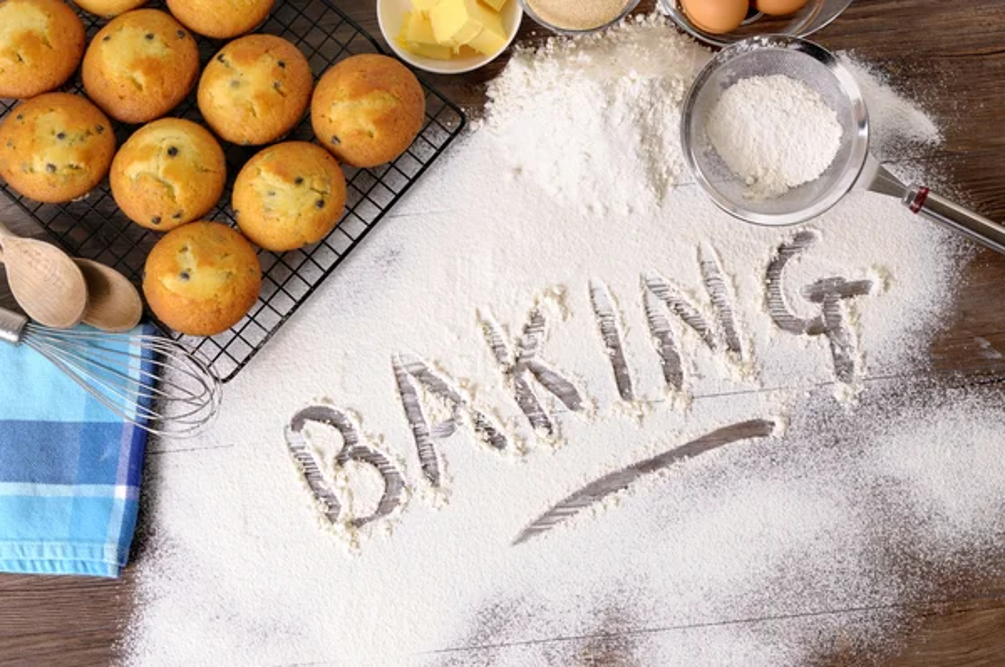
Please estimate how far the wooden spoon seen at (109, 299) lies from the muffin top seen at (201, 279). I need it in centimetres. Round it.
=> 7cm or so.
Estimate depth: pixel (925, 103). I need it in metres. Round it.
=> Depth: 0.85m.
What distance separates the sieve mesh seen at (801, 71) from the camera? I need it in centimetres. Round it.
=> Roughly 82cm from the viewpoint.
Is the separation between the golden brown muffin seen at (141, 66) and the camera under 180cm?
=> Yes.
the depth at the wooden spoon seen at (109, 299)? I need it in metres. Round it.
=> The depth is 0.80m.
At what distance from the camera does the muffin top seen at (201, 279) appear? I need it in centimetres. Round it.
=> 76cm.
